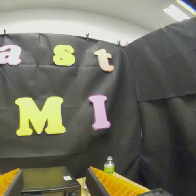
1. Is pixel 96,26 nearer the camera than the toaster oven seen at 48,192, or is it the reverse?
The toaster oven seen at 48,192
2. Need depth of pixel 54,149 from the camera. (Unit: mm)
Approx. 804 millimetres
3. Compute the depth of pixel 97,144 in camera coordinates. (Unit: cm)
Approx. 97.5 centimetres
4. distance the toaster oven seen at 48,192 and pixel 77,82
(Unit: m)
Approx. 0.953 metres
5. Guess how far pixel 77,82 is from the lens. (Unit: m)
Approx. 1.114 metres
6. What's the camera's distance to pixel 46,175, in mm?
Approx. 441 millimetres
